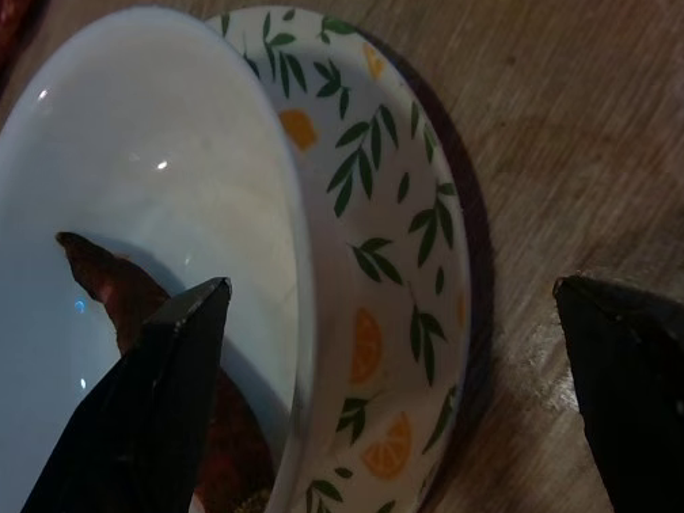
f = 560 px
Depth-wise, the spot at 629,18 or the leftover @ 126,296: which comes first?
spot at 629,18
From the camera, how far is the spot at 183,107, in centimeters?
15.0
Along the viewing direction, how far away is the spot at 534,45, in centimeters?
12.5
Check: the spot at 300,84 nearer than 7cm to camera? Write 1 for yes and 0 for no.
0
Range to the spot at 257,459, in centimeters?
14.7
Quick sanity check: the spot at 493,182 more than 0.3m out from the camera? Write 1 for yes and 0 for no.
0
